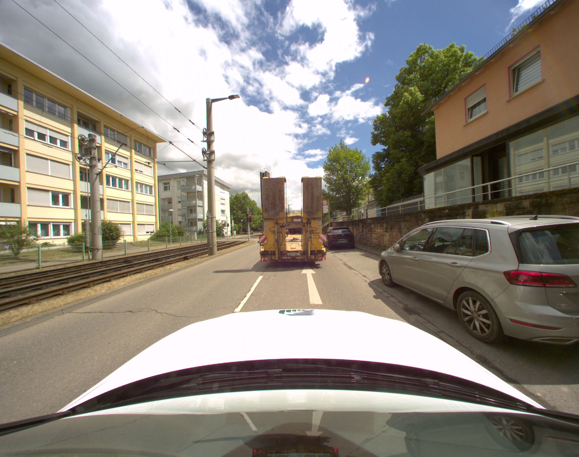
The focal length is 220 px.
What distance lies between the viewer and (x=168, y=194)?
47.7 meters

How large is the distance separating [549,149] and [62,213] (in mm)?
31010

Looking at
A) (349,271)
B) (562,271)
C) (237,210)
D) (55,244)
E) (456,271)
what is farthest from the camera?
(237,210)

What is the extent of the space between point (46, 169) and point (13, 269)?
13.0 metres

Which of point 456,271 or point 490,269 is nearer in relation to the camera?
point 490,269

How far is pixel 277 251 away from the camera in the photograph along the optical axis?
824 centimetres

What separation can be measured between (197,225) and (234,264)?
38.0m

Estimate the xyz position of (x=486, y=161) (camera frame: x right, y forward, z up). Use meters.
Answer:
(8.43, 9.47, 2.84)

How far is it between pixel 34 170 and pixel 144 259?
13600 mm

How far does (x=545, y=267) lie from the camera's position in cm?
231

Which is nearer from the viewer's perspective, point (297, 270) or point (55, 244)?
point (297, 270)

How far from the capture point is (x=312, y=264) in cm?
900

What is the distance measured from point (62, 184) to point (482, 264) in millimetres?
28487

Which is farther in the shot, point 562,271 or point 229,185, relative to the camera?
point 229,185

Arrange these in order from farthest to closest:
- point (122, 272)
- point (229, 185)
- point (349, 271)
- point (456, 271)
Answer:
point (229, 185)
point (122, 272)
point (349, 271)
point (456, 271)

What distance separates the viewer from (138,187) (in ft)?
91.0

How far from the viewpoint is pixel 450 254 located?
334cm

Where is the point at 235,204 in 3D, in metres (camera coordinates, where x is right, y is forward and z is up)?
(-17.26, 64.59, 6.69)

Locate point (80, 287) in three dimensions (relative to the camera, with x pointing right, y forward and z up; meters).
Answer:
(-6.56, 6.67, -1.84)

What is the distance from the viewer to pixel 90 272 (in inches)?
337

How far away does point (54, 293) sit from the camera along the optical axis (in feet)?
19.6

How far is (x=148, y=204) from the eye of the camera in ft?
95.9

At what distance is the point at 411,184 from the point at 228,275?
14.6 m
